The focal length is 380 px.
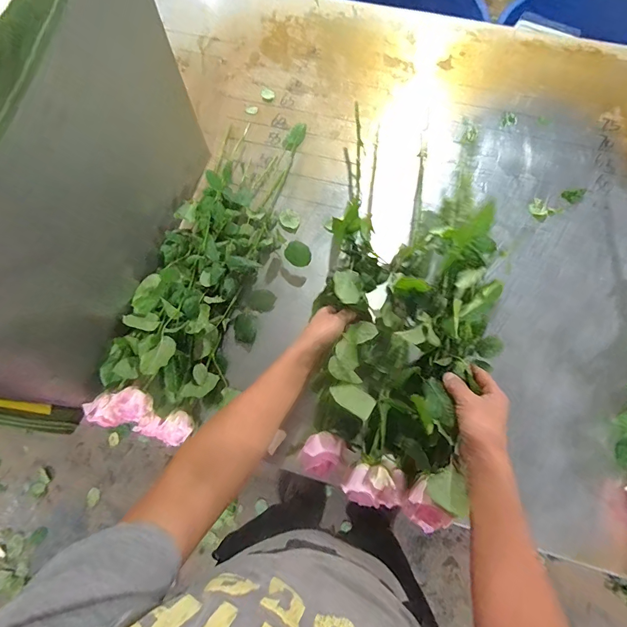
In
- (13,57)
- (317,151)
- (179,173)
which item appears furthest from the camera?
(317,151)

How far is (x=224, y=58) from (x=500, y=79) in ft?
1.862

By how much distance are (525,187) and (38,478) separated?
170.4 centimetres

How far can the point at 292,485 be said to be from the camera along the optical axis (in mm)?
1248

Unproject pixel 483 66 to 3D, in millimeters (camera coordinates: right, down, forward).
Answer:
(348, -505, 779)

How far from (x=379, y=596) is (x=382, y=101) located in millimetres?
806

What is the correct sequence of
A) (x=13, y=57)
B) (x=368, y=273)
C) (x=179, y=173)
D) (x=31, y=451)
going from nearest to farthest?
(x=13, y=57), (x=368, y=273), (x=179, y=173), (x=31, y=451)

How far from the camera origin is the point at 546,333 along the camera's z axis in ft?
2.008

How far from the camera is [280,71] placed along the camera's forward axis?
0.794 metres

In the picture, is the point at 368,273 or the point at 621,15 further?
the point at 621,15

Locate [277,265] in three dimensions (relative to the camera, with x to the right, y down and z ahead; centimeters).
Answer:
(-6.3, -8.5, 66.8)

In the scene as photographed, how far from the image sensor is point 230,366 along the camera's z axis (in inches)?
23.95

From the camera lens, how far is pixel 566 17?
1.234 m

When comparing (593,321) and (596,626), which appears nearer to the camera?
(593,321)

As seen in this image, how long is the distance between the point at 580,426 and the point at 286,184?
2.022 ft

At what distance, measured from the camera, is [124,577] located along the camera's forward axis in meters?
0.265

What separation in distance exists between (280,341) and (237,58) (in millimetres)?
624

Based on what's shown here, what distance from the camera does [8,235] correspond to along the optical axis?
36.1cm

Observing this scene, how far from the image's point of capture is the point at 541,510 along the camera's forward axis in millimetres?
529

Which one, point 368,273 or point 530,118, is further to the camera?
point 530,118

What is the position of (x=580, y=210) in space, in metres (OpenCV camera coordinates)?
(0.472, -0.182, 0.675)

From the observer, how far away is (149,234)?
2.000ft

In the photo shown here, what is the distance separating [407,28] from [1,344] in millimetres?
950
